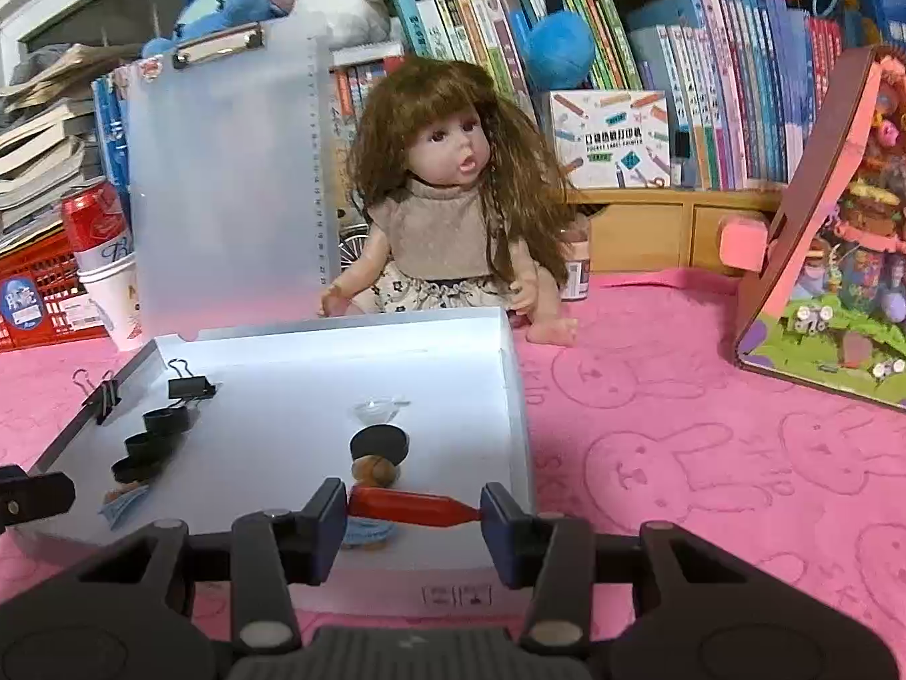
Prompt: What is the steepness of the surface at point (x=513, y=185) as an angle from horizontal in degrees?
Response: Around 74 deg.

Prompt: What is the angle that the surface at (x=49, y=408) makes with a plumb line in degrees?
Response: Around 90 deg.

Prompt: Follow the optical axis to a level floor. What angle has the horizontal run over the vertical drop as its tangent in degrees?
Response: Around 62 deg.

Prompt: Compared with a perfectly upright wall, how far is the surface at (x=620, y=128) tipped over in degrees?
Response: Around 3 deg.

